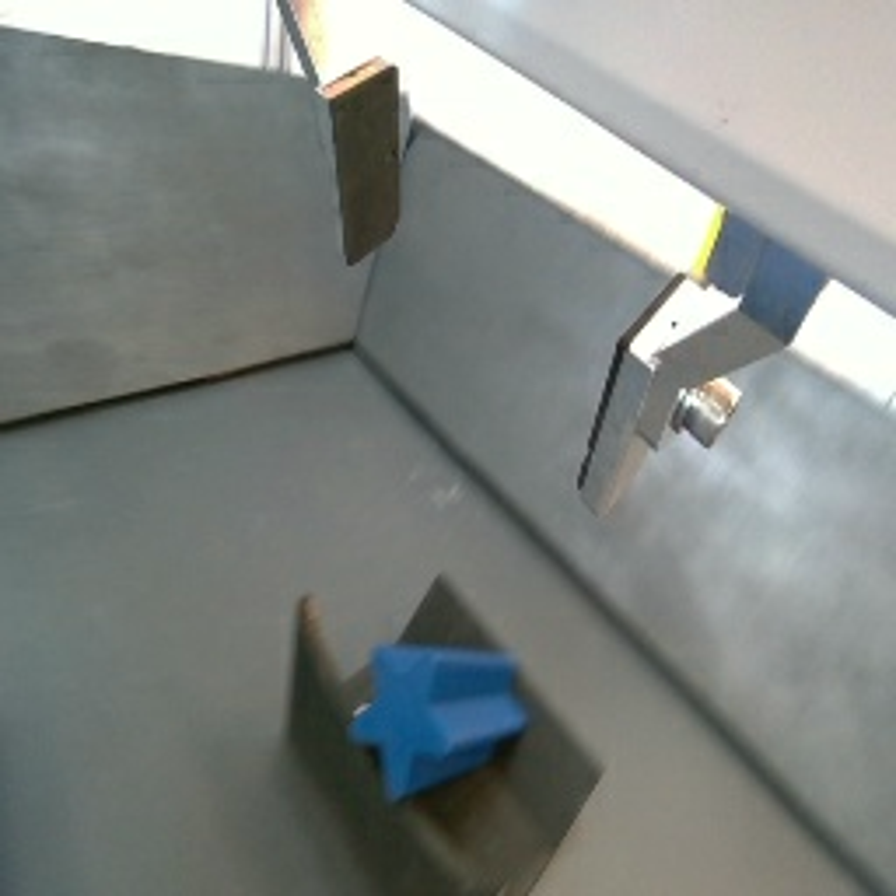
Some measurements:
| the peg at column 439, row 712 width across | 5.8 cm |
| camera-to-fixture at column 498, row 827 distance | 26.9 cm |
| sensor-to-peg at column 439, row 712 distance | 21.0 cm |
